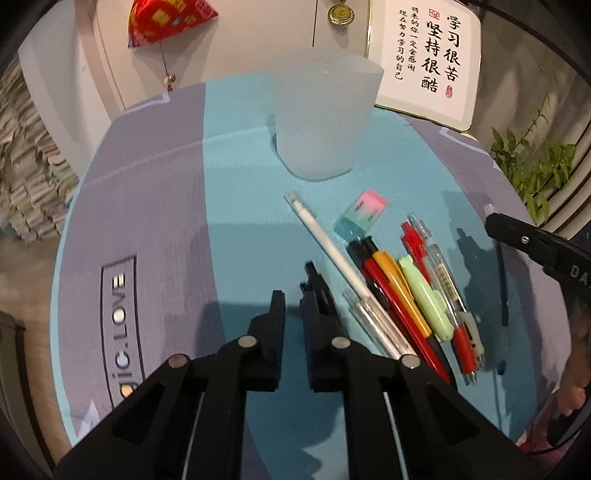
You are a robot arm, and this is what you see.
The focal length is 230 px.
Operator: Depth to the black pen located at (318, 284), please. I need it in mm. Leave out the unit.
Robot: 137
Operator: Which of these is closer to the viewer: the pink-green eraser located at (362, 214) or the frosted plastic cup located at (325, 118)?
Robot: frosted plastic cup
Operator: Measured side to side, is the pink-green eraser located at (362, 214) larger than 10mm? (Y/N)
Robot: Y
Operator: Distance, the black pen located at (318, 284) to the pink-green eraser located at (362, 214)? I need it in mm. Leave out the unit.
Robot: 59
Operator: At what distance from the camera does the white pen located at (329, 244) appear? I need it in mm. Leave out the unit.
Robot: 151
